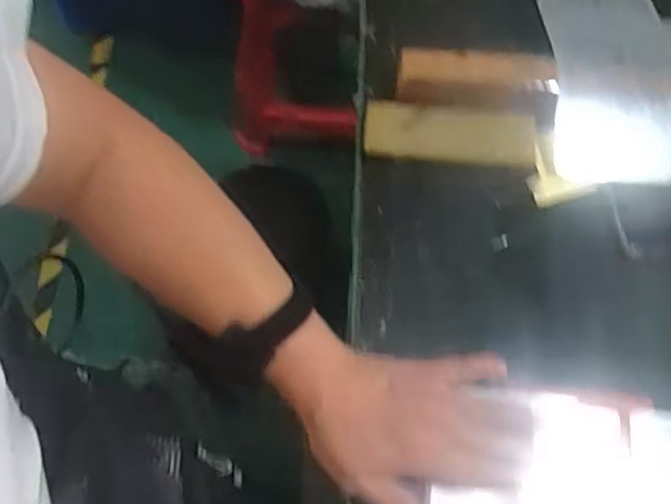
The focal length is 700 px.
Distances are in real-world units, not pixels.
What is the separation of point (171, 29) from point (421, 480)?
1198 millimetres

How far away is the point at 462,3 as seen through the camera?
2.370ft

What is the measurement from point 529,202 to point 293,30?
88.2 centimetres

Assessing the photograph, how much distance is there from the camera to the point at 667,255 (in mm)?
562

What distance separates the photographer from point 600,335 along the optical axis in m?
0.56

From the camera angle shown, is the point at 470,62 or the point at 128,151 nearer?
the point at 128,151

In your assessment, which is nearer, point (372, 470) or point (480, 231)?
point (372, 470)

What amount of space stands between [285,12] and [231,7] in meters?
0.12

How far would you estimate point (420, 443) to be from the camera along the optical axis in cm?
45.3

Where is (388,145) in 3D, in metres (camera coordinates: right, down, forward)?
(0.045, -0.090, 0.600)

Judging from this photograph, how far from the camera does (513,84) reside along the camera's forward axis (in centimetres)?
60.2

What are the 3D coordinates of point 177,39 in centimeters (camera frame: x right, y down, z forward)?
(-32.0, -43.0, 142.4)

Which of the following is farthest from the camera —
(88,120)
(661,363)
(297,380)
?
(661,363)

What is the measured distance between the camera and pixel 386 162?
596 millimetres

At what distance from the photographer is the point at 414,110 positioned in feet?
1.97

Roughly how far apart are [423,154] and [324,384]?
0.792ft

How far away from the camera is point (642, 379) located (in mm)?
563

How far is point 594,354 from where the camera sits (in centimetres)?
56.2

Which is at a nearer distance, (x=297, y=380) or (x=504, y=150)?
(x=297, y=380)

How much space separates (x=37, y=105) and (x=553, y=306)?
0.40 meters

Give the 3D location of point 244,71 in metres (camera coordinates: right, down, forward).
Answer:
(-0.186, -0.366, 1.431)

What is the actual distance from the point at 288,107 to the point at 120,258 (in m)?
1.09

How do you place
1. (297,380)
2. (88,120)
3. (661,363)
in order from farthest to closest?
(661,363) → (297,380) → (88,120)
